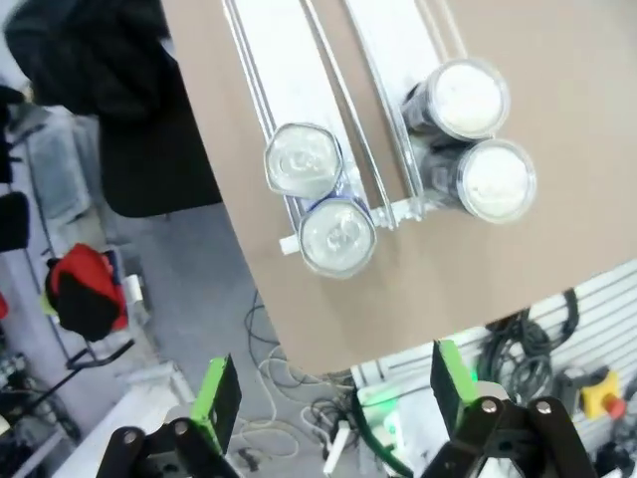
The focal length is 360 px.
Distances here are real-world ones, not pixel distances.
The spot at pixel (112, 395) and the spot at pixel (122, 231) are eighty-eight centimetres apart.
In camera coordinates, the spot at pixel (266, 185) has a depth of thirty-seven centimetres.
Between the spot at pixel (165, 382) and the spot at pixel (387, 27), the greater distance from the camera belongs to the spot at pixel (165, 382).
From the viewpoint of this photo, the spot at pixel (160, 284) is one hundred thirty-nine centimetres away.
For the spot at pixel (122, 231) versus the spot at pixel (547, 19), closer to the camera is the spot at pixel (547, 19).
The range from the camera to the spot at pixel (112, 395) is one hundred fifty-four centimetres.
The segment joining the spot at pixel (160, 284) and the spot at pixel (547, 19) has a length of one hundred forty-nine centimetres.
